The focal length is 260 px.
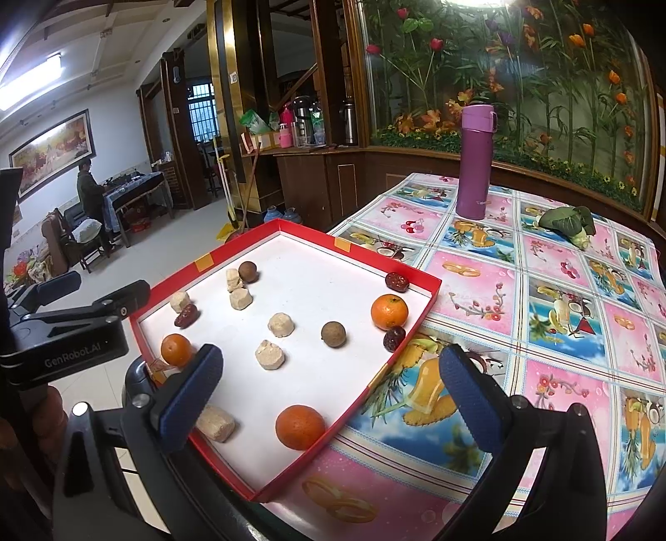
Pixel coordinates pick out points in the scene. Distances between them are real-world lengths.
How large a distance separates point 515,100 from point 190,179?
3703 millimetres

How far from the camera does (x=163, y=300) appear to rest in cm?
27.2

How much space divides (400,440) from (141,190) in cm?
373.2

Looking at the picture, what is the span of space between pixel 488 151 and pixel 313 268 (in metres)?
0.37

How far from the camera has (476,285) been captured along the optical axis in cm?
27.7

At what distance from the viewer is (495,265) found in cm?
30.4

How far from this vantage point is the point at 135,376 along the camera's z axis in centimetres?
19.5

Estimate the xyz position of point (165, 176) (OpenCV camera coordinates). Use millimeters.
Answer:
(-2507, -1497, 3105)

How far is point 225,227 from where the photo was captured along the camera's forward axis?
230.4 cm

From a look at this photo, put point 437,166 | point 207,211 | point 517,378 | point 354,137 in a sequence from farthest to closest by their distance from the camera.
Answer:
point 207,211 > point 354,137 > point 437,166 > point 517,378

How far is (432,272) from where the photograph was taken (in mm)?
308

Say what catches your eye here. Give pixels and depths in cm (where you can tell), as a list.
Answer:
- purple flask (474,161): 37.0 cm
- red-rimmed white tray (416,310)
- patterned tablecloth (542,316): 21.7 cm

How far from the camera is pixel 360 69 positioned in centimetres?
109.9

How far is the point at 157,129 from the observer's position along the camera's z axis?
3.25m

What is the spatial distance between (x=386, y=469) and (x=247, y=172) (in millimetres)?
2156

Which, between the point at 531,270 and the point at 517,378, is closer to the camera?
the point at 517,378

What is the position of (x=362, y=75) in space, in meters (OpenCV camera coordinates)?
(0.187, -1.133, 1.127)

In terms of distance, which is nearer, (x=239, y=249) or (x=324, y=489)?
(x=324, y=489)
